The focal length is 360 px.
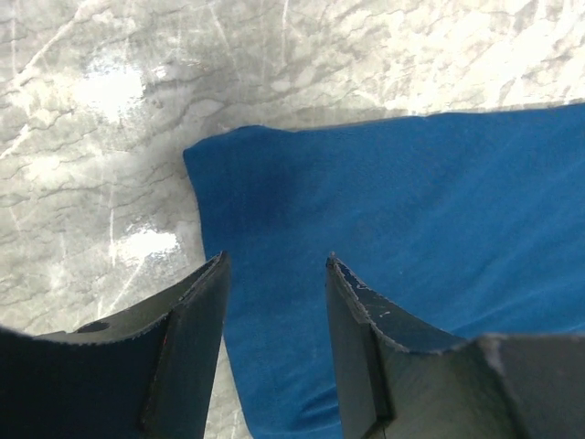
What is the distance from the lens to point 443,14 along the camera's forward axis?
196mm

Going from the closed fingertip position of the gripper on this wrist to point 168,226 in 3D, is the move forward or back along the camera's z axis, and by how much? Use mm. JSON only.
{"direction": "forward", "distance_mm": 41}

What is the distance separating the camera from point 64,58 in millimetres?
154

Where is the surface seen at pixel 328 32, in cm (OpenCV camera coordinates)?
(1.9, -9.7, 18.2)

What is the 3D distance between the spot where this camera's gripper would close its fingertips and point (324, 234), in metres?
0.074

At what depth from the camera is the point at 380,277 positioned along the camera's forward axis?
9.40 inches

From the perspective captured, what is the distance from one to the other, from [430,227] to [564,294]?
0.506ft

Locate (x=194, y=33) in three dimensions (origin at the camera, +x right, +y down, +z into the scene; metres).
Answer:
(-0.045, -0.087, 0.165)

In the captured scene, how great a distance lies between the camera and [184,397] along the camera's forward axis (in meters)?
0.090

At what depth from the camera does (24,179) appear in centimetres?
16.4

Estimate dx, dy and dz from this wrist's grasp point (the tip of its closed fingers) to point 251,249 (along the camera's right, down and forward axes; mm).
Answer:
(-17, -2, 59)

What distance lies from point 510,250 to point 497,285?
2.9 cm

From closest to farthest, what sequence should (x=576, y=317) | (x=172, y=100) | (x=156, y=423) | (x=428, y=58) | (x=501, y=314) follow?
(x=156, y=423), (x=172, y=100), (x=428, y=58), (x=501, y=314), (x=576, y=317)

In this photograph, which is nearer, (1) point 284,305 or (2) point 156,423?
(2) point 156,423

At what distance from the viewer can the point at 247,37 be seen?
0.172m

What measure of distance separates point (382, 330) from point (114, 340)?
0.052 m

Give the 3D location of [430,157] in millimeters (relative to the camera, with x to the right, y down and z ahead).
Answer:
(86, -40, 221)

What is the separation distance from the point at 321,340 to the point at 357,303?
15.6 centimetres

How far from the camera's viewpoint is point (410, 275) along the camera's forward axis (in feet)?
0.800

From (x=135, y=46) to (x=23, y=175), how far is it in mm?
79

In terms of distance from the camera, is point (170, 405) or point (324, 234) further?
point (324, 234)

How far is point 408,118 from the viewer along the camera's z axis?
20.9cm

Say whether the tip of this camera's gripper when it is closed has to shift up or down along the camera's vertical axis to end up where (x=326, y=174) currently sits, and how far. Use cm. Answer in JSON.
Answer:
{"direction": "up", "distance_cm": 4.5}

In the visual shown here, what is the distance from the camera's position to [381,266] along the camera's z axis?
0.236 metres

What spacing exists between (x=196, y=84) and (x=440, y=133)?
0.474 ft

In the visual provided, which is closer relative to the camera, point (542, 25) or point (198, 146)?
point (198, 146)

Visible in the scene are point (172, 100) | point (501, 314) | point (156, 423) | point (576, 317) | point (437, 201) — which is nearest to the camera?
point (156, 423)
